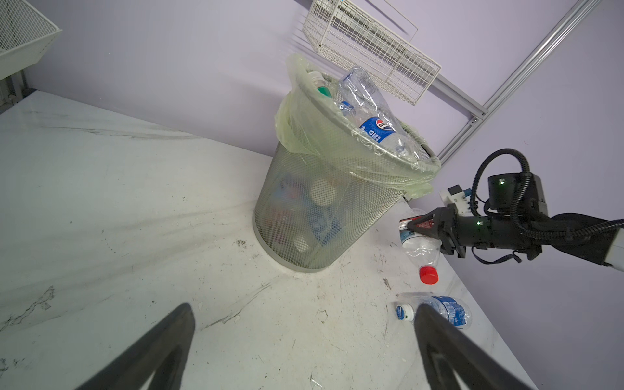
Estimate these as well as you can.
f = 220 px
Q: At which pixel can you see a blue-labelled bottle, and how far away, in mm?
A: (x=447, y=308), 468 mm
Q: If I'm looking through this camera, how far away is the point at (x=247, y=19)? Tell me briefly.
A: Depth: 471 mm.
